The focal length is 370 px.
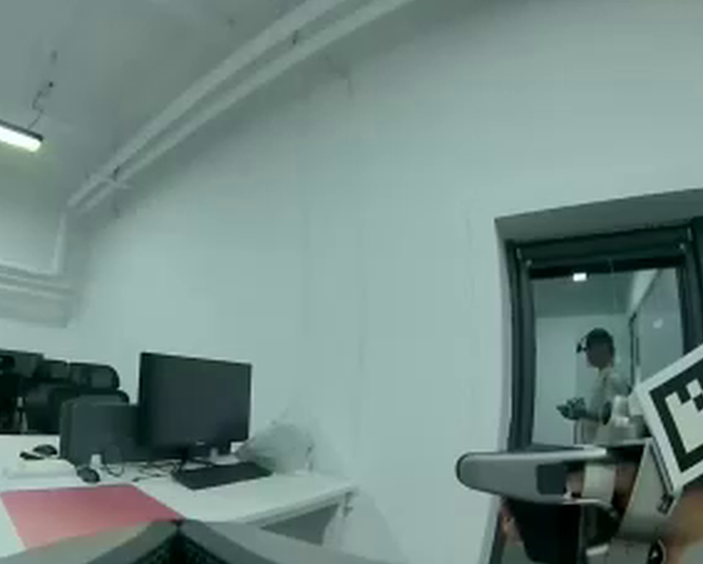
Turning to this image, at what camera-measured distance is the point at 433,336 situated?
1558mm

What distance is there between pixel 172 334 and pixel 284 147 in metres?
1.43

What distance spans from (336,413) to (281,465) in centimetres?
34.0

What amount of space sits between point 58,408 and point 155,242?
64.26 inches

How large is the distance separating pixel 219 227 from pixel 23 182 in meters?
2.60

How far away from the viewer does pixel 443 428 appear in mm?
1440

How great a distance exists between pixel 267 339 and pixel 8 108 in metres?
3.04

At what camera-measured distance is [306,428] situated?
1683mm

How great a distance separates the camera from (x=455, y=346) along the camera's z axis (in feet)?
4.95

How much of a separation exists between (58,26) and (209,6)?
1089mm

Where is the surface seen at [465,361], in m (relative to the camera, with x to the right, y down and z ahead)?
(0.432, 0.282, 1.477)

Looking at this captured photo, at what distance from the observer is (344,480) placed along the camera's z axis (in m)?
1.50

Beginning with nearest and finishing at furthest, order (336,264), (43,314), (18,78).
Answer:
(336,264), (18,78), (43,314)

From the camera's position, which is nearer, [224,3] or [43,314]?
[224,3]

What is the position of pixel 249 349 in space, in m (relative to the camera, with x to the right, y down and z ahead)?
(-0.531, 0.362, 1.977)

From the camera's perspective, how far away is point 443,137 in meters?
1.75

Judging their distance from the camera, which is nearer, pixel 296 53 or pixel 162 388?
pixel 162 388

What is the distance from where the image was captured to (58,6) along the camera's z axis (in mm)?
1708

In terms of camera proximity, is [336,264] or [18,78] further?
[18,78]

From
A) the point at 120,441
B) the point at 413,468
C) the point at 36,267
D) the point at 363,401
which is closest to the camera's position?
the point at 120,441

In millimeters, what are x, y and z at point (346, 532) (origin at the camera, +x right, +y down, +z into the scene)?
(59, 1042, 1451)

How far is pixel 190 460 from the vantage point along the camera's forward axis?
1352mm

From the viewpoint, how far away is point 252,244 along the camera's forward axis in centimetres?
216.6
